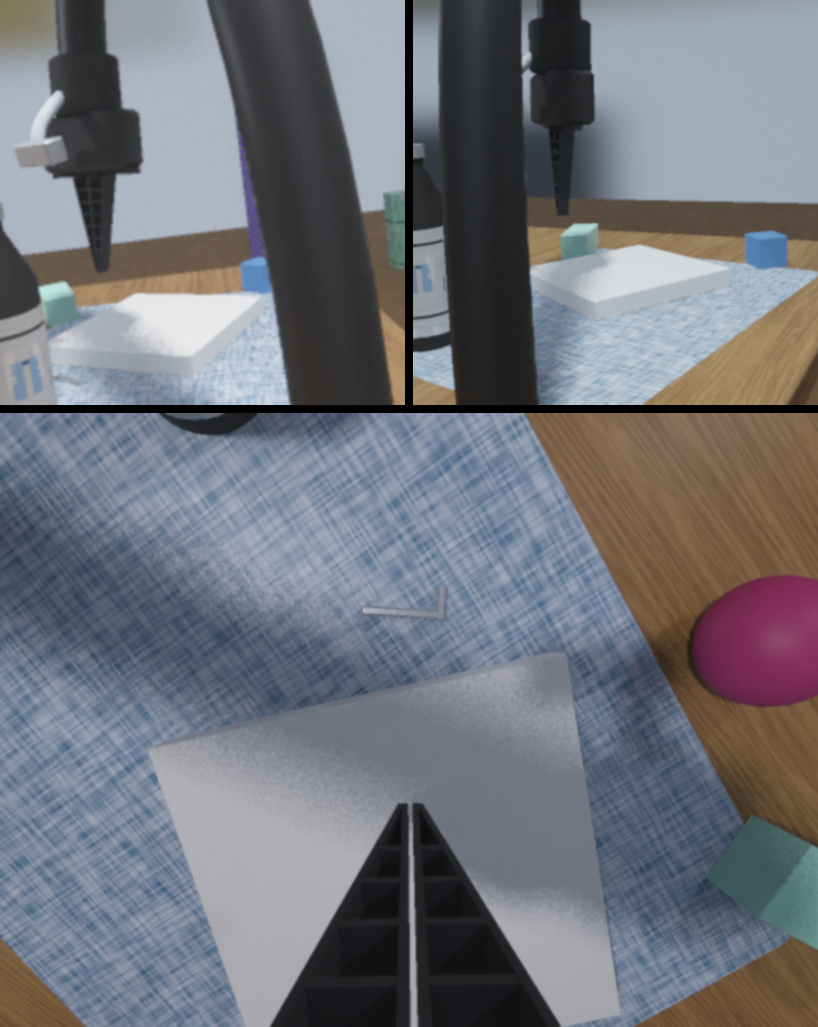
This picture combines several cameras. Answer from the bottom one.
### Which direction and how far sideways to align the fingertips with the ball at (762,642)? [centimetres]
13.9 to the right

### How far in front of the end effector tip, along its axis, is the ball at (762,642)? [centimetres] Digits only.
5.7

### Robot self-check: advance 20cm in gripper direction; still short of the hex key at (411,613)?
no

